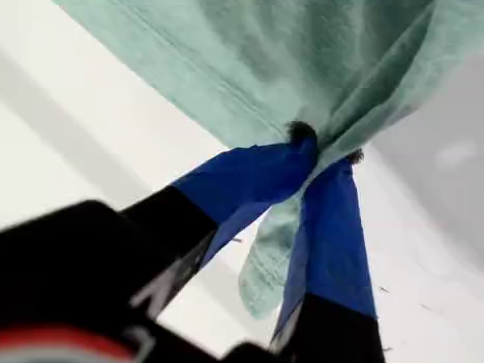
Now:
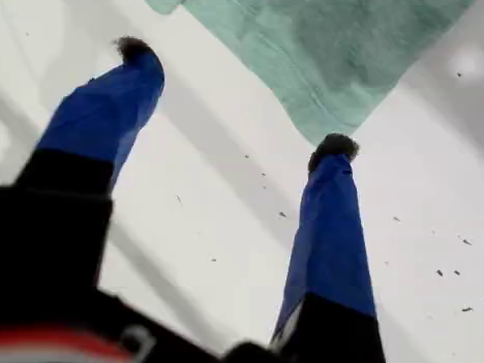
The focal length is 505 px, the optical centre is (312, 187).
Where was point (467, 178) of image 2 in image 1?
[379, 233]
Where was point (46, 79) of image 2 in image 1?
out of view
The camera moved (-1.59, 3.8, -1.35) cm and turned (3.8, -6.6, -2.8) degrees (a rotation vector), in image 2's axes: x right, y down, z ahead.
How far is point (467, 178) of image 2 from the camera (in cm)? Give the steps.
In image 1: (379, 233)
Lens distortion: small
With the camera's turn undone = (379, 233) rotated by (-3.8, 6.6, 2.8) degrees = (437, 273)
Shift in y = 273 - 178 = 95 px
Pixels from centre = 273 - 187 = 86 px
Depth = (focal length * move down - pixels from centre * move ahead) / shift = (505 * 3.8 - 86 * (-1.35)) / 95 = (1919 - (-116.1)) / 95 = 2035.1 / 95 = 21.4 cm
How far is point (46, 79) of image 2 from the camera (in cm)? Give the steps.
In image 1: out of view, so can't triangulate
Depth ≈ 32.5 cm
